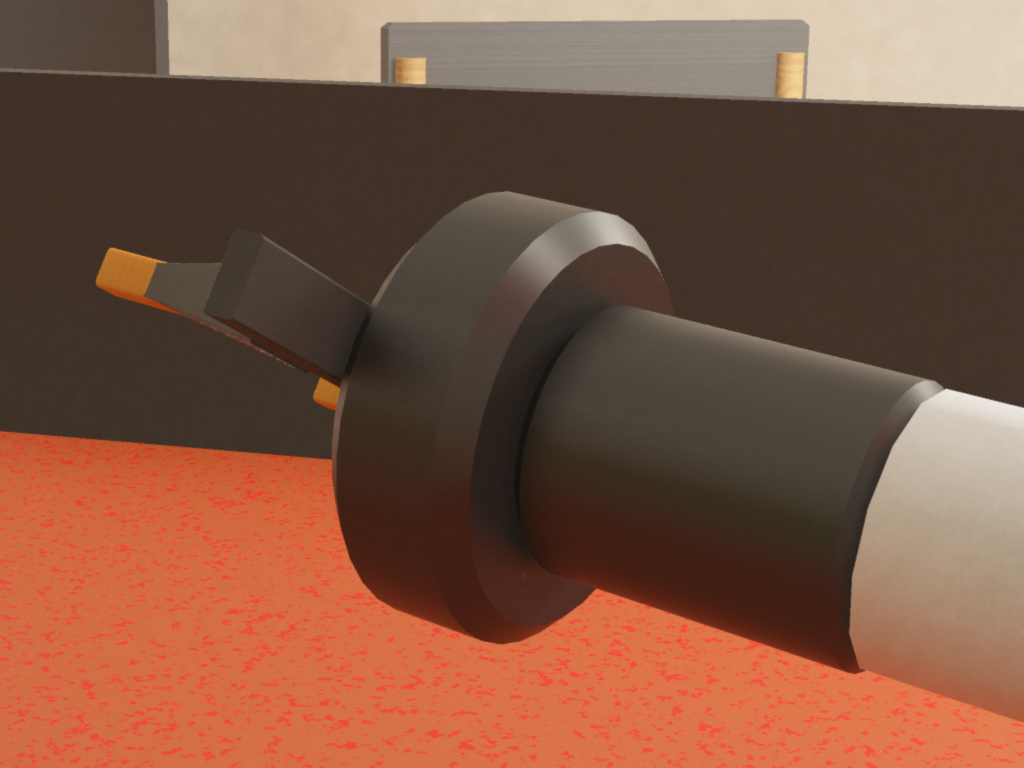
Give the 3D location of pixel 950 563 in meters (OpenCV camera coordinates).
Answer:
(0.063, 0.026, 0.277)

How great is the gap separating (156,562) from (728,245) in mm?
363

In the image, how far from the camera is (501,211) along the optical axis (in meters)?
0.33

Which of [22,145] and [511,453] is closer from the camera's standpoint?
[511,453]

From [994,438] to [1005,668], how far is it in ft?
0.11

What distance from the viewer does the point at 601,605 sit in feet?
2.57

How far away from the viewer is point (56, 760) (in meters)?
0.63

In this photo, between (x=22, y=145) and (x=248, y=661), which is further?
(x=22, y=145)

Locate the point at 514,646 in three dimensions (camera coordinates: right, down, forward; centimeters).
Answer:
(0.1, 10.0, 73.8)

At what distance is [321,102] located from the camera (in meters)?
1.06

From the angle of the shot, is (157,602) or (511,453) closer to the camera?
(511,453)

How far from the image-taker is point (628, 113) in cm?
101.9

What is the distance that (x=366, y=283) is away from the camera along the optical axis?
3.531 feet

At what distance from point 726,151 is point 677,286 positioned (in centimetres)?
7.7

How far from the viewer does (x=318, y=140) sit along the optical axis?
1064mm

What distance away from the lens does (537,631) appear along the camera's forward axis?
0.34 m

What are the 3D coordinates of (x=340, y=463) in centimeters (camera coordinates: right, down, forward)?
(-2.8, 1.3, 31.5)

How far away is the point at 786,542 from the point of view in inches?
11.39

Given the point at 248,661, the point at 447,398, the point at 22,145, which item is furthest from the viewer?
the point at 22,145

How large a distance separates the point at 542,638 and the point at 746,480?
1.515ft

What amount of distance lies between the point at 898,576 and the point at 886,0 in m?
3.01

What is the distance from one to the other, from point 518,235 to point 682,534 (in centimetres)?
5.7

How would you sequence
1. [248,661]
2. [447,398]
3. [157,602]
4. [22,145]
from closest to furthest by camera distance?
[447,398] < [248,661] < [157,602] < [22,145]
